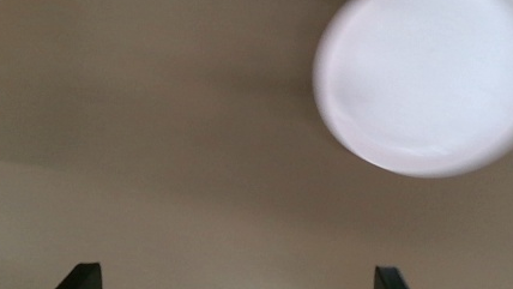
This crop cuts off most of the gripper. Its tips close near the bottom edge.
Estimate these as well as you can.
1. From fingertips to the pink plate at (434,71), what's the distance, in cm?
I estimate 30.2 cm.
